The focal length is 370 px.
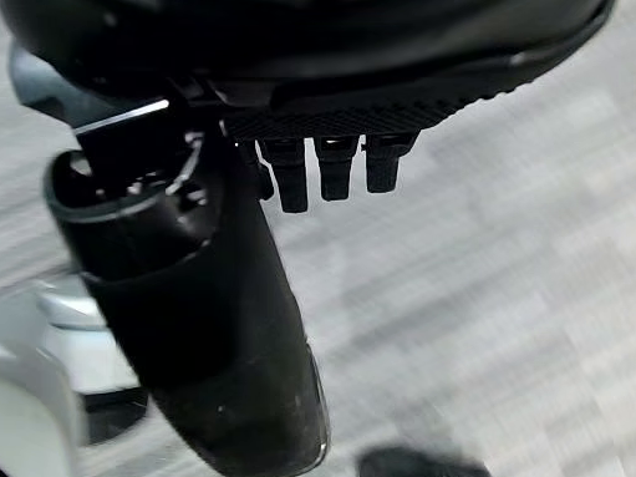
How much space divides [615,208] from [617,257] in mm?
79

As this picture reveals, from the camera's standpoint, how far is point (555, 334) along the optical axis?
641mm

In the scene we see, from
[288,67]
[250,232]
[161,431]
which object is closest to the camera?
[288,67]

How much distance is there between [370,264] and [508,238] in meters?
0.227

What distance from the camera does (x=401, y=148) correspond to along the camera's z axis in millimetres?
122

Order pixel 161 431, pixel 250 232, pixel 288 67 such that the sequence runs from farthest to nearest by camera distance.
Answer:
pixel 161 431, pixel 250 232, pixel 288 67

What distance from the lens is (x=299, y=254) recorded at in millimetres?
601

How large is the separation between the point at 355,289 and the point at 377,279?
1.55 inches

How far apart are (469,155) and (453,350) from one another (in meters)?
0.316

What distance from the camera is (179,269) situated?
69 mm

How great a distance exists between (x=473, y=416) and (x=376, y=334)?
0.687 ft

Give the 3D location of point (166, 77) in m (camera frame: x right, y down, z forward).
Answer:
(-0.023, -0.025, 0.056)

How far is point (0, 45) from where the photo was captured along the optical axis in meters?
0.547

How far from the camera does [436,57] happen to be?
0.182 ft

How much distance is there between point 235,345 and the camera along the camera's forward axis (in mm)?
79

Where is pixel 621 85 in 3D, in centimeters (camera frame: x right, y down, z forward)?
(48.8, -24.8, 63.1)

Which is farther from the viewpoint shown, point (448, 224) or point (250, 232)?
point (448, 224)

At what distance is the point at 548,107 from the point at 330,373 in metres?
0.550

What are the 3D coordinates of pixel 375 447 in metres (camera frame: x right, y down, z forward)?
(0.091, 0.338, 0.628)

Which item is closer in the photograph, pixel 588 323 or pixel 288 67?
pixel 288 67

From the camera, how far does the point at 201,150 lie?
6.5 centimetres

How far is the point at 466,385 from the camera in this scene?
636mm
